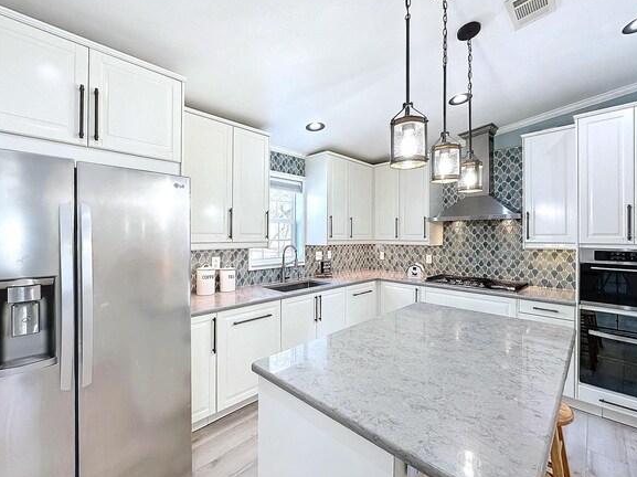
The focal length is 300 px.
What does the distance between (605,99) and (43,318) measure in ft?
14.3

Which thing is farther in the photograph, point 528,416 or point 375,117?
point 375,117

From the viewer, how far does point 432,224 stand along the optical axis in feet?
12.5

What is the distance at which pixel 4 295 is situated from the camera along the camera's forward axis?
3.86 ft

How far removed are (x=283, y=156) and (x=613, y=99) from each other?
321 cm

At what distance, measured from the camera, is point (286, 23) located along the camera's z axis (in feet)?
5.58

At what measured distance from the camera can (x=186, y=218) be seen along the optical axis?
174 cm

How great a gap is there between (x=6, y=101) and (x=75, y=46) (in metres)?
0.42

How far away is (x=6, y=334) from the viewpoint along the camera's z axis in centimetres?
120

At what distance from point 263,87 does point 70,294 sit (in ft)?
6.17

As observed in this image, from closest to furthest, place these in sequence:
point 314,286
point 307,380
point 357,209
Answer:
point 307,380 < point 314,286 < point 357,209

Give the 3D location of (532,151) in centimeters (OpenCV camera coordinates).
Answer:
(207, -84, 295)

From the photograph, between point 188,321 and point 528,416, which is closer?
point 528,416

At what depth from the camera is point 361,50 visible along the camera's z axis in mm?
1987

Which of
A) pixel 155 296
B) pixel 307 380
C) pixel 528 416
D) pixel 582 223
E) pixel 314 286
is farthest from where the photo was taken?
pixel 314 286

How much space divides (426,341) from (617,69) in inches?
105

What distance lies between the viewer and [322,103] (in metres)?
2.69

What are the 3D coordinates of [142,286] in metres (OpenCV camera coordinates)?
(-0.91, 0.25, 1.57)

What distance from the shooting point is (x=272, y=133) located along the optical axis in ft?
10.5

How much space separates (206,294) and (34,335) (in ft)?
4.67

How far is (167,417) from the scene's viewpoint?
168cm

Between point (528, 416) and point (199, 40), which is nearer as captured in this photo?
point (528, 416)

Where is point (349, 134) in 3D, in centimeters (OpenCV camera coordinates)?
(35, -118, 341)
